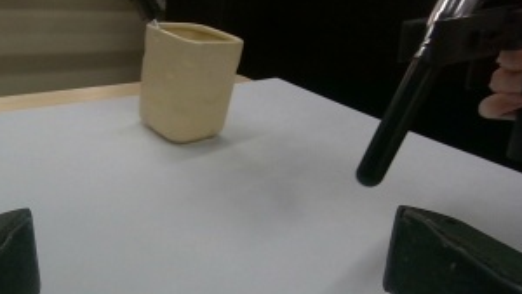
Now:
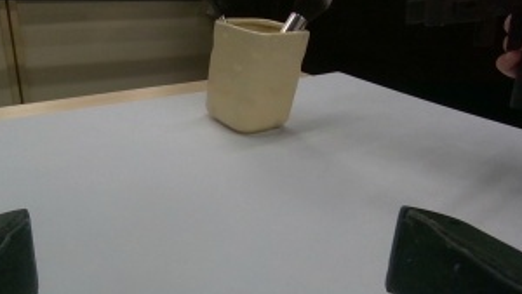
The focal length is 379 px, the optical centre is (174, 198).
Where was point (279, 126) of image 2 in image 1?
[213, 135]
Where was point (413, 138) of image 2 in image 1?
[343, 149]
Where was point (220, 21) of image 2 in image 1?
[151, 25]
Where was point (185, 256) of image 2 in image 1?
[102, 290]
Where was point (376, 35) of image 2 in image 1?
[314, 41]
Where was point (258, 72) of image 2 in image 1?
[191, 81]
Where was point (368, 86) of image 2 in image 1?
[303, 93]
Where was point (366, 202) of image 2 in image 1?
[296, 220]
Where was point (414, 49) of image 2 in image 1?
[348, 57]
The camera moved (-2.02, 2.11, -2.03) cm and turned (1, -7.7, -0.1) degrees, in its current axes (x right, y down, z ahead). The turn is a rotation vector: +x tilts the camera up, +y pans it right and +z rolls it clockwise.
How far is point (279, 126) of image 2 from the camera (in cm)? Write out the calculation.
In image 1: (213, 135)
Lens distortion: small
Without the rotation = (213, 135) rotated by (-1, 7.7, 0.1) degrees = (265, 141)
Parallax in y = 141 - 126 = 15 px
Pixels from centre = 141 - 198 = -57 px
Depth = (focal length * move down - pixels from centre * move ahead) / parallax = (379 * 2.11 - (-57) * (-2.03)) / 15 = (799.69 - 115.71) / 15 = 683.98 / 15 = 45.6 cm
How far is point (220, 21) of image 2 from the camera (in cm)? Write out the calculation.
In image 1: (151, 25)
Lens distortion: small
Without the rotation = (151, 25) rotated by (-1, 7.7, 0.1) degrees = (202, 33)
Parallax in x = 202 - 220 = -18 px
Pixels from centre = 202 - 174 = 28 px
Depth = (focal length * move right - pixels from centre * move ahead) / parallax = (379 * (-2.02) - 28 * (-2.03)) / (-18) = (-765.58 - (-56.84)) / (-18) = -708.74 / (-18) = 39.4 cm
